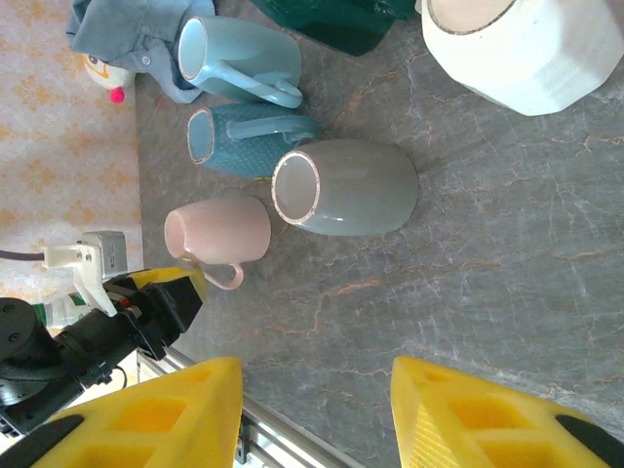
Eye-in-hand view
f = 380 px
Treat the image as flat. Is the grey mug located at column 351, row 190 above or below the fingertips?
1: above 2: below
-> 1: above
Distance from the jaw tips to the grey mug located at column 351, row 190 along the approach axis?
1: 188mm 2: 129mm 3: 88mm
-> 1: 188mm
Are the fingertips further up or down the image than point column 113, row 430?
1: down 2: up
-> 2: up
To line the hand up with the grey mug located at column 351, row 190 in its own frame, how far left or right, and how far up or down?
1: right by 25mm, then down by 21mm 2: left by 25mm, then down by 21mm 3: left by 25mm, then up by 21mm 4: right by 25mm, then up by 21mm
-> 1: right by 25mm, then down by 21mm
